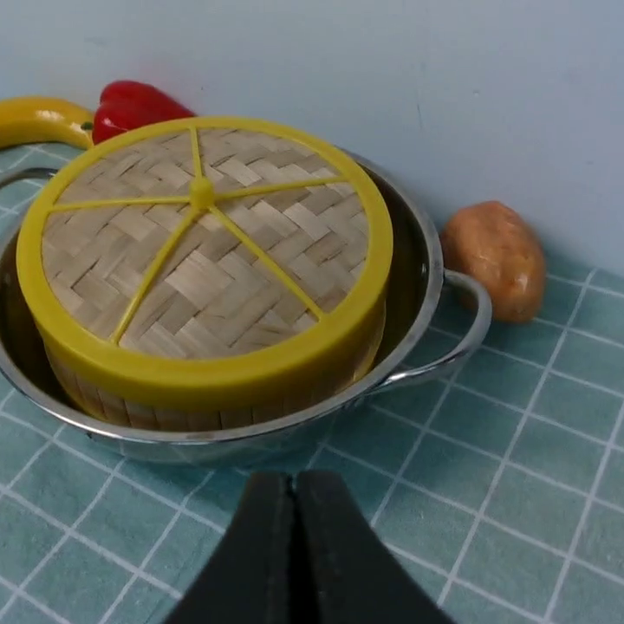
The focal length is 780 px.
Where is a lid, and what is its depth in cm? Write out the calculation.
Location: (204, 252)
Opposite edges: (45, 338), (367, 176)
Apparent size = √((367 - 45)² + (338 - 176)²) = 360 px
Real size ≈ 21.5 cm
Depth = focal length · real size / apparent size = 780 · 21.5 / 360 = 46.6 cm
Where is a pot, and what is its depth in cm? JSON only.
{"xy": [239, 445], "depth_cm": 39.3}
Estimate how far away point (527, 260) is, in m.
0.479
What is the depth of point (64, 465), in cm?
46.7
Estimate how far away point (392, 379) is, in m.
0.402
